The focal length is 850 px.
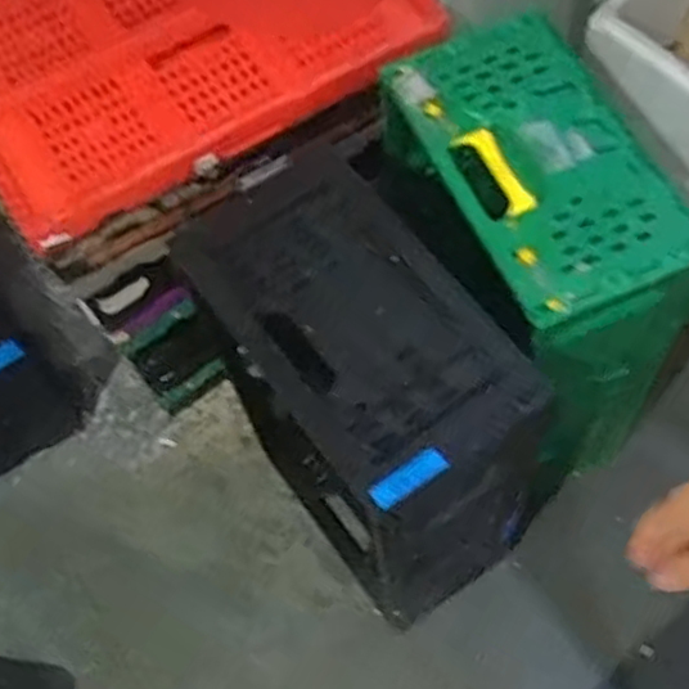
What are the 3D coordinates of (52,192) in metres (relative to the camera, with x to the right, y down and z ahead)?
(-0.342, -0.174, 1.054)

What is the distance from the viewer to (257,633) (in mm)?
1220

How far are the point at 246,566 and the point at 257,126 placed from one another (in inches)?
26.70

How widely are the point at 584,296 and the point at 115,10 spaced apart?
72.9cm

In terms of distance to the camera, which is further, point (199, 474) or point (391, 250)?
point (199, 474)

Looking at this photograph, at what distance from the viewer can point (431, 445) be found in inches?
32.22

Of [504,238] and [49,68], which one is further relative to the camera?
[49,68]

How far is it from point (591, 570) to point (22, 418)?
0.963m

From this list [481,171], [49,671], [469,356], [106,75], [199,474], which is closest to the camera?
[469,356]

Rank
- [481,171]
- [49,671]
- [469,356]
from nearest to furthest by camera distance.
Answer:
[469,356], [481,171], [49,671]

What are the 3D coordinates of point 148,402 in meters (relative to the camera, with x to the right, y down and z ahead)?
(-0.346, 0.108, 1.531)

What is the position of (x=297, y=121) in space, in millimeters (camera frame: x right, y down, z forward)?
(-57, -277, 1130)

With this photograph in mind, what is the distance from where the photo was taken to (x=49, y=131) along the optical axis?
1106 mm

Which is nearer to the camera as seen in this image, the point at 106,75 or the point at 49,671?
the point at 106,75

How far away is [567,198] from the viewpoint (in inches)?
37.08

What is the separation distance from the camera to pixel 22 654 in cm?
131.1

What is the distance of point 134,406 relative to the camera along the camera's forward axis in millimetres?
1534

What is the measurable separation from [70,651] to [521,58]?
1.071 metres

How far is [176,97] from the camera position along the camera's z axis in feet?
3.692

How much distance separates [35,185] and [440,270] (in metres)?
0.500

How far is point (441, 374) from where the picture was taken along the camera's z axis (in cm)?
85.4

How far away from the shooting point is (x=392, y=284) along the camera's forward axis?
2.988 ft

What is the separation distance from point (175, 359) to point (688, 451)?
849 millimetres
